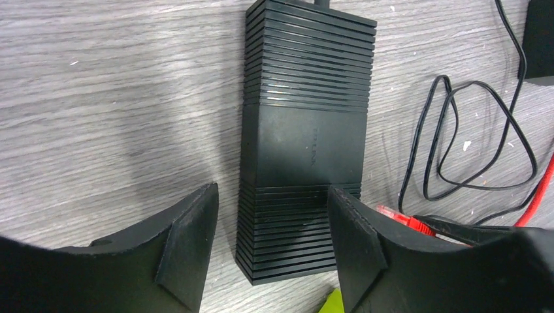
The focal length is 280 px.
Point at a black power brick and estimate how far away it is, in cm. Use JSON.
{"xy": [308, 50], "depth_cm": 13.7}
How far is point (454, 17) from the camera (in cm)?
21.2
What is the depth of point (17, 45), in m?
0.113
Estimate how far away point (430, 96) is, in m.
0.209
